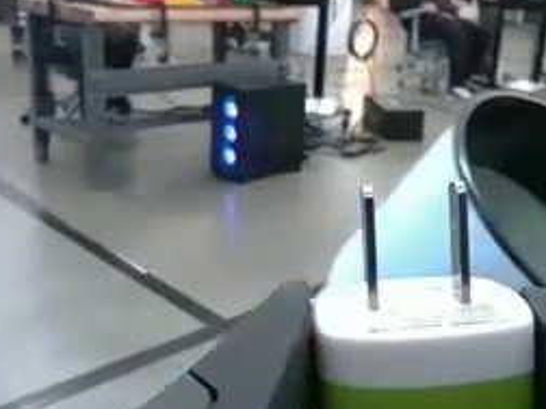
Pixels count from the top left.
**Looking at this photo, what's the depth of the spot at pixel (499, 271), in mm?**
Roughly 214 millimeters from the viewpoint.

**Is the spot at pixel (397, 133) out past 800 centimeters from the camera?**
No.

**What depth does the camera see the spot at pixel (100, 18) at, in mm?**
The depth is 3209 millimeters.

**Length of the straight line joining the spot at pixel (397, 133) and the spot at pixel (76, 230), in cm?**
Straight line: 215.8 centimeters.

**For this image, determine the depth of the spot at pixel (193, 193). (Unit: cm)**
Roughly 351.8 centimeters.

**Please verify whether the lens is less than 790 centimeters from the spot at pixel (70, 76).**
Yes.

